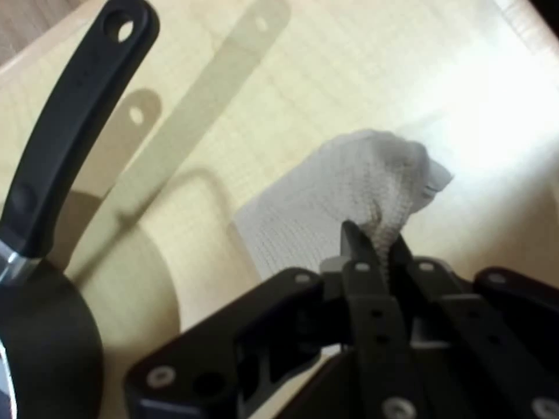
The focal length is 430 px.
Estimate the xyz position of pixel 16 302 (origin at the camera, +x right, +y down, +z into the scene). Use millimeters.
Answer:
(-160, 57, 267)

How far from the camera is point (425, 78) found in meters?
0.293

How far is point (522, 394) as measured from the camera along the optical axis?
0.071 metres

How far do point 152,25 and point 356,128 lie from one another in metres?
0.146

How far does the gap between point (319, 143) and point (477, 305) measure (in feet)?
0.713

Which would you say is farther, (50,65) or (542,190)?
(50,65)

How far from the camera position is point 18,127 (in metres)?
0.350

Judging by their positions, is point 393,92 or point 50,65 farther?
point 50,65

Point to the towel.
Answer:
[316, 197]

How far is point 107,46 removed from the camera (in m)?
0.231

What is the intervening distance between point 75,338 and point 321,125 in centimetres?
22.6

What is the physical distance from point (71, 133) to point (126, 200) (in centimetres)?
9.7

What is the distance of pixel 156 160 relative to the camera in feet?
1.075

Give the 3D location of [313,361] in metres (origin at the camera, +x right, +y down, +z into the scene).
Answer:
(0.010, 0.045, 0.126)

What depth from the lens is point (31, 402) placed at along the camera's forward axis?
0.813ft

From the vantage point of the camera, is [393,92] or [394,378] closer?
[394,378]

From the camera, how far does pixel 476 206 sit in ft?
0.932

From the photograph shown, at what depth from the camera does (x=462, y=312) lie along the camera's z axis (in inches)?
3.85
